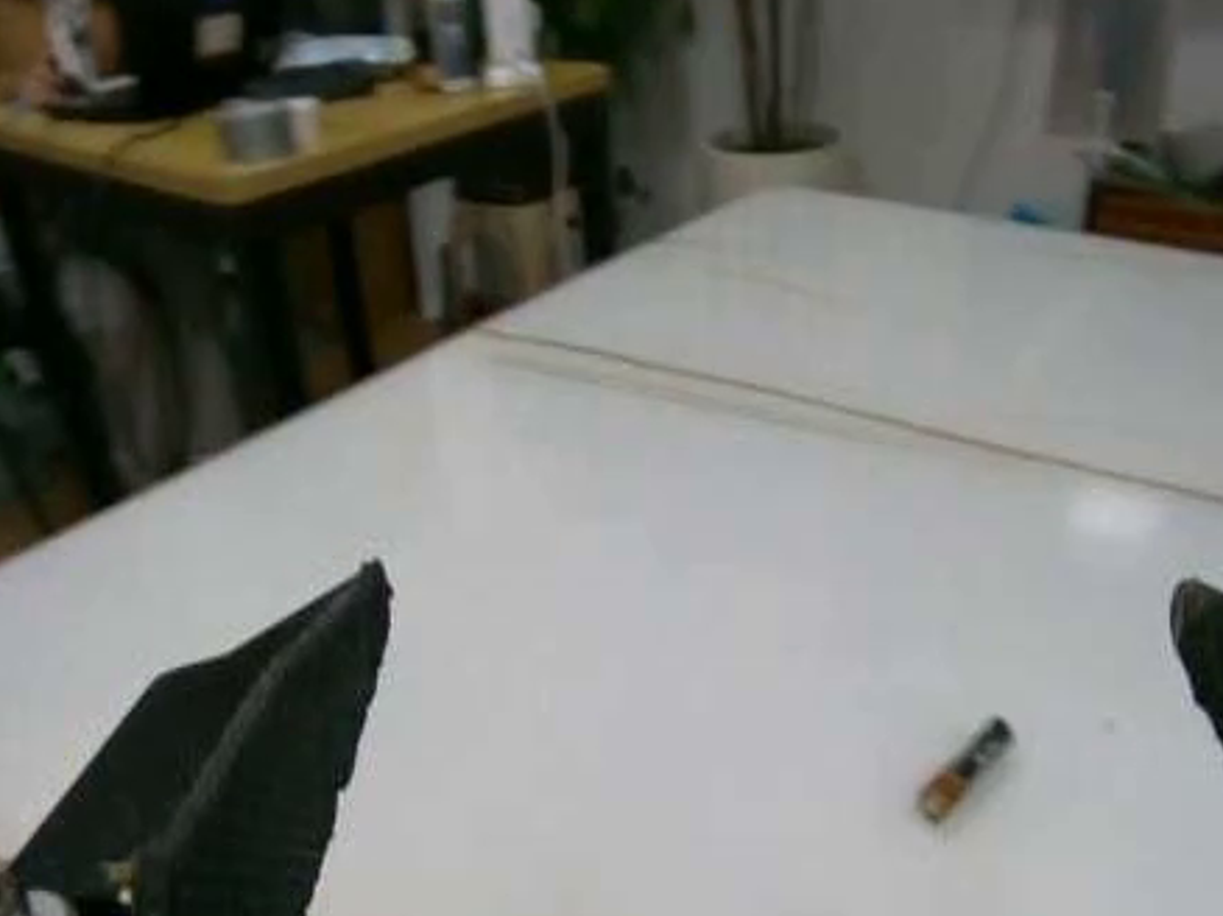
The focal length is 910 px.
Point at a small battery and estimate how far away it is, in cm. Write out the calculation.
Location: (967, 766)
Edges: (921, 815), (1010, 726)
Span in pixels = √((1010 - 921)² + (815 - 726)²) = 126 px
True span ≈ 4.3 cm
Depth = focal length × true span / span in pixels = 910 × 4.3 / 126 = 31.1 cm
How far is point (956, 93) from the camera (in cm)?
226.3
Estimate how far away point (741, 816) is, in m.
0.29
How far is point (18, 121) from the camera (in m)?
1.63
